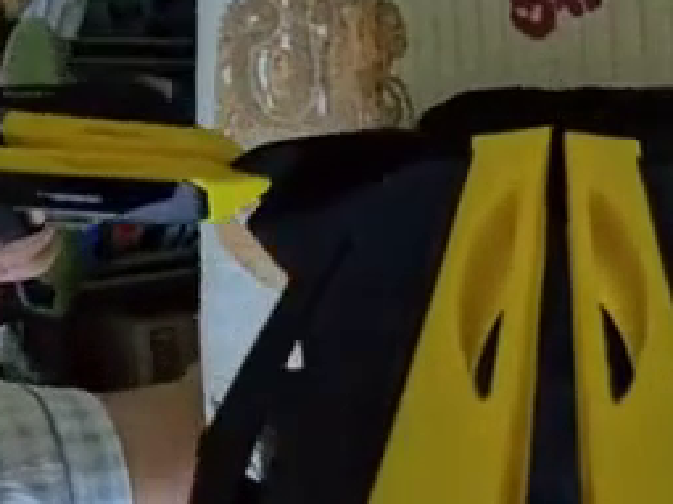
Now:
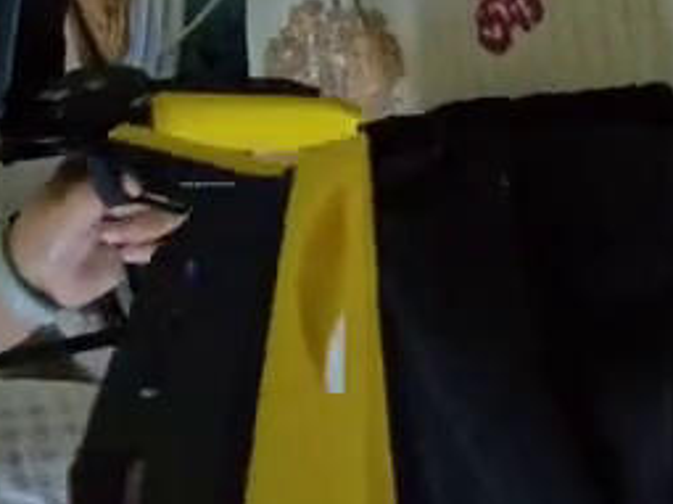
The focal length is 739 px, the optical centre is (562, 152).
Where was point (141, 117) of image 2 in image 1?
moved
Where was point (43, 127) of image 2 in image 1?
moved
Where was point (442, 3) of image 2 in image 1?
out of view
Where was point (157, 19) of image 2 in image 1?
out of view
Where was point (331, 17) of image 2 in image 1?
out of view
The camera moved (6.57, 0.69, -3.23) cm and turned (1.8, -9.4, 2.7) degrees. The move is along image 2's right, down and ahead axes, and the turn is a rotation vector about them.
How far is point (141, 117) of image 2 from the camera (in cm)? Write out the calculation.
Match in image 1: it moved, so can't triangulate
Depth by eye ≈ 29.7 cm
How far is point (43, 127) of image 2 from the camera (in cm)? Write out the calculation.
Match in image 1: it moved, so can't triangulate
Depth by eye ≈ 28.8 cm
